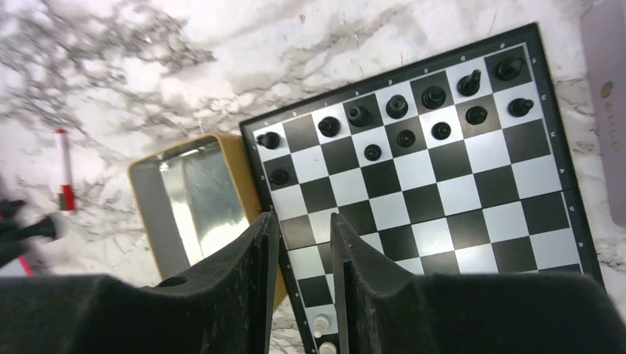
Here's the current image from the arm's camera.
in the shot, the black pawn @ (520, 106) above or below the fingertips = above
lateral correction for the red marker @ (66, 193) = left
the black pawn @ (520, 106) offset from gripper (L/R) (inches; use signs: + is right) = 6.9
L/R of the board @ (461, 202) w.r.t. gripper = right
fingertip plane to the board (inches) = 3.4
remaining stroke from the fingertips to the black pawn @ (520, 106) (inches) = 5.3
